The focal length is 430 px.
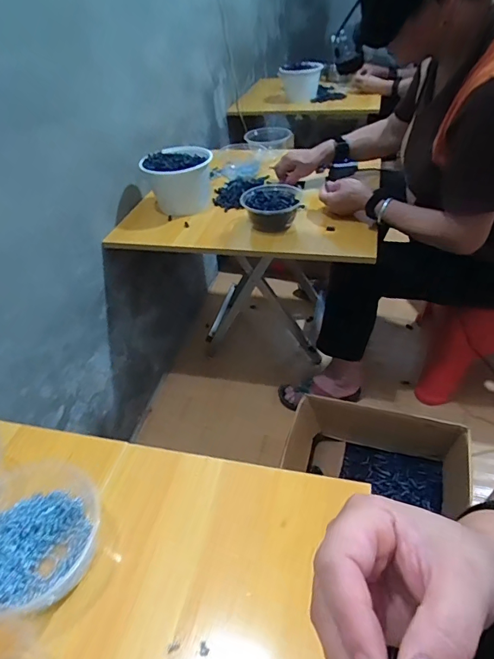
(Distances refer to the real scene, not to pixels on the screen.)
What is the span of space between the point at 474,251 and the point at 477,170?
1.209 ft

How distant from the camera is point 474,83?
0.71 metres

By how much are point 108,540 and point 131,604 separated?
2.73 inches

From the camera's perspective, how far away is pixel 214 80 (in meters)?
1.40

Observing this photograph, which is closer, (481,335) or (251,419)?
(481,335)

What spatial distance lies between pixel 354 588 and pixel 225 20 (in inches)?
59.95

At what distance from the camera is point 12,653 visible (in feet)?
1.23

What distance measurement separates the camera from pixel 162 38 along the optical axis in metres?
1.09

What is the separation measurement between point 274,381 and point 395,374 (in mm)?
372

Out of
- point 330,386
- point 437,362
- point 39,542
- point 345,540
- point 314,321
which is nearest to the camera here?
point 345,540

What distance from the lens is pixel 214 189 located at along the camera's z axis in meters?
1.06

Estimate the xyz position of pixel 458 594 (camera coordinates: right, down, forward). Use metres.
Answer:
(0.082, 0.103, 0.166)

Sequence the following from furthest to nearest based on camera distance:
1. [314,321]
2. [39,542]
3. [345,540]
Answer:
[314,321] → [39,542] → [345,540]

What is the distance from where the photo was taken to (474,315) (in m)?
0.97

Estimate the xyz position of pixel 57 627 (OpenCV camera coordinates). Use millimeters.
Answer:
(-174, 274, 393)

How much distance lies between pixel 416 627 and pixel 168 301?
122.7 cm

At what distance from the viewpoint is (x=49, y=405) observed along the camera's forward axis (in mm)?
823

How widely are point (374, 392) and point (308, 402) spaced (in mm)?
305

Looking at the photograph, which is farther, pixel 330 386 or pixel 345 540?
pixel 330 386

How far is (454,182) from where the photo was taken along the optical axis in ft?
3.64

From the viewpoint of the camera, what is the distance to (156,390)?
1.22 meters

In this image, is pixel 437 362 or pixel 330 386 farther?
pixel 437 362

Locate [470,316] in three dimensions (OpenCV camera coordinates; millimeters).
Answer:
(507, -30, 971)
